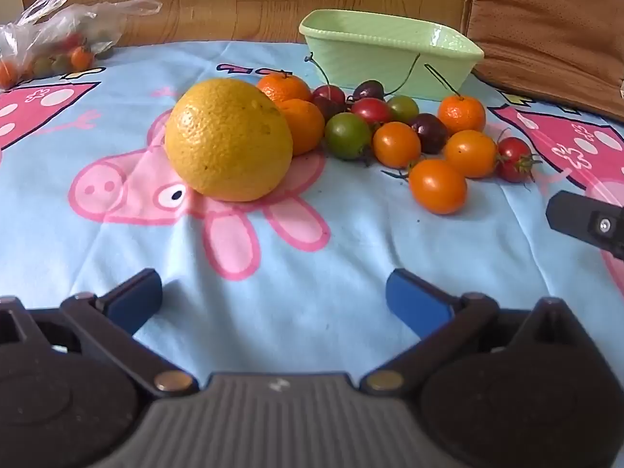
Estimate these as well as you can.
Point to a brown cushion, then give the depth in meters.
<554, 19>, 0.382m

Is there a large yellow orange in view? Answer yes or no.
Yes.

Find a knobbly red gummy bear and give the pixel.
Not found.

